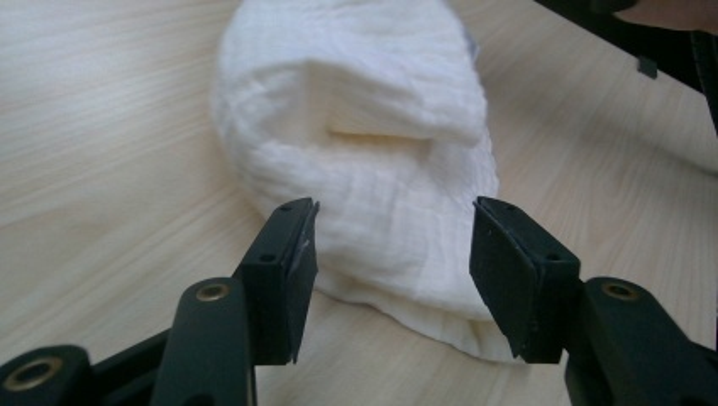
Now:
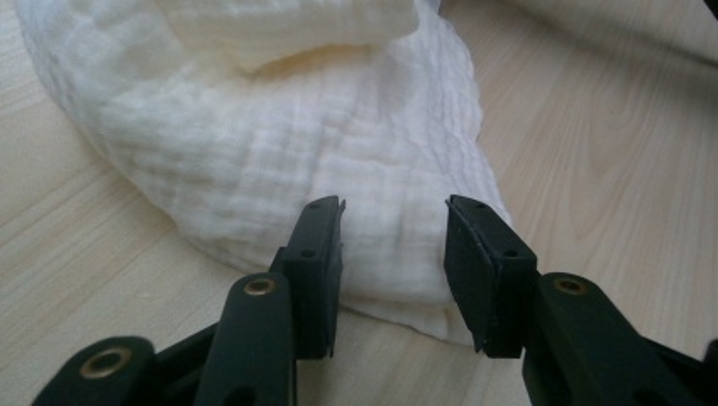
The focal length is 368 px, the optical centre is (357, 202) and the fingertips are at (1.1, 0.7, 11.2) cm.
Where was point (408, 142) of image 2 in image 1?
[453, 200]
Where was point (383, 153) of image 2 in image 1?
[436, 205]
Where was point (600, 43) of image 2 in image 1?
[600, 137]
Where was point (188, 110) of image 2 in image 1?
[311, 159]
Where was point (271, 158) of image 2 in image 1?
[365, 196]
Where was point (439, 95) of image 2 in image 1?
[472, 172]
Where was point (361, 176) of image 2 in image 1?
[423, 217]
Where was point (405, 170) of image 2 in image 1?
[452, 217]
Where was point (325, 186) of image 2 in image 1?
[399, 220]
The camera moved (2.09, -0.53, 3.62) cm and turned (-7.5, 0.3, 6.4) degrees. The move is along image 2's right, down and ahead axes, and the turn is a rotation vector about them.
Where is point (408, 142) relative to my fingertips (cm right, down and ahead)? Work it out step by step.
Match in image 1: (453, 200)
Lens distortion: small
With the camera's turn undone = (453, 200) rotated by (7.5, -0.3, -6.4) degrees = (448, 141)
Disparity in x = 448 - 408 = 40 px
Pixels from centre = 448 - 357 = 91 px
Depth = (focal length * move right - pixels from centre * move ahead) / disparity = (368 * 2.09 - 91 * 3.62) / 40 = (769.12 - 329.42) / 40 = 439.7 / 40 = 11.0 cm
Right of the camera = (x - centre x) * depth / focal length = (408 - 357) * 11.0 / 368 = 1.5 cm
Down from the camera = (y - centre y) * depth / focal length = (142 - 202) * 11.0 / 368 = -1.8 cm
From the fingertips = (right, down, depth) - fingertips = (1.5, -1.8, 11.0) - (1.1, 0.7, 11.2) = (0.4, -2.5, -0.2) cm
Is that point where the fingertips would close? no
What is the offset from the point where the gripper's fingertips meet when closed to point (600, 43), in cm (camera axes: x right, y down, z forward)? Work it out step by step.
Match in image 1: (600, 137)
Lens distortion: small, but there's too little parallax to triangulate reliably
Depth by eye ≈ 23.9 cm
Right of the camera ≈ 16.0 cm
Down from the camera ≈ -10.5 cm
From the fingertips = (right, down, depth) - fingertips = (16.0, -10.5, 23.9) - (1.1, 0.7, 11.2) = (14.9, -11.2, 12.7) cm
Is that point where the fingertips would close? no
